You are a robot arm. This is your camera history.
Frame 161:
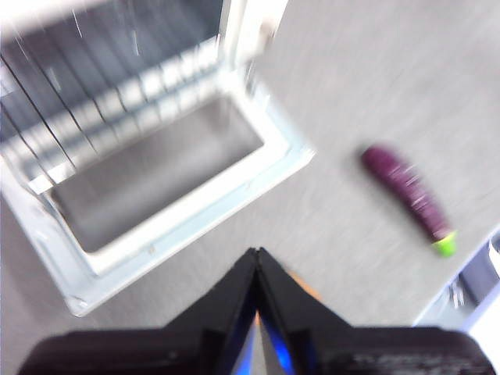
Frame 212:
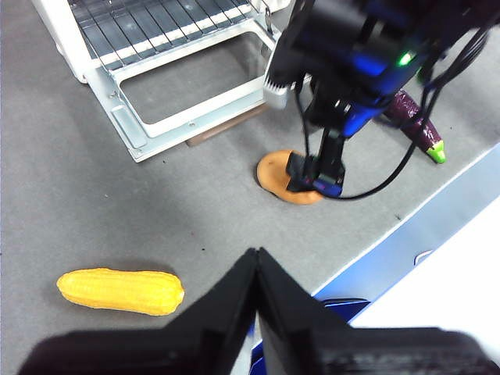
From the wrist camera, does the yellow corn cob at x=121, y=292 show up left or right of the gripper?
Left
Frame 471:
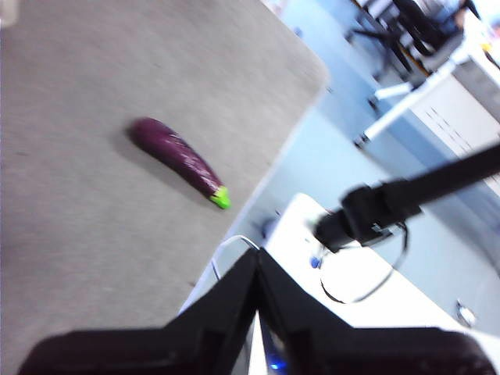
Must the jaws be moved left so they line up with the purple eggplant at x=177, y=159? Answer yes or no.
Yes
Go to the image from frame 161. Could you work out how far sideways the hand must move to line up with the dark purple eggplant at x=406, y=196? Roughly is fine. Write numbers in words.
Right by one hundred ninety-two millimetres
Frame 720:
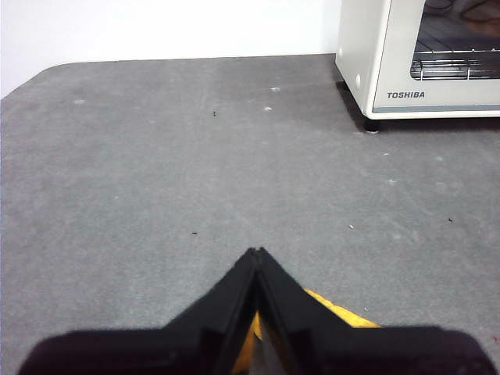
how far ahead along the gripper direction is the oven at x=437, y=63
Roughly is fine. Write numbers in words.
Two hundred ninety-eight millimetres
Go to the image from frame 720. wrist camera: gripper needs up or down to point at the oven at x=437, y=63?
Up
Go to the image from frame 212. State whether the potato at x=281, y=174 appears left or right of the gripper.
Right
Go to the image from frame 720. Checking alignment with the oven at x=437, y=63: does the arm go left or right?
Right
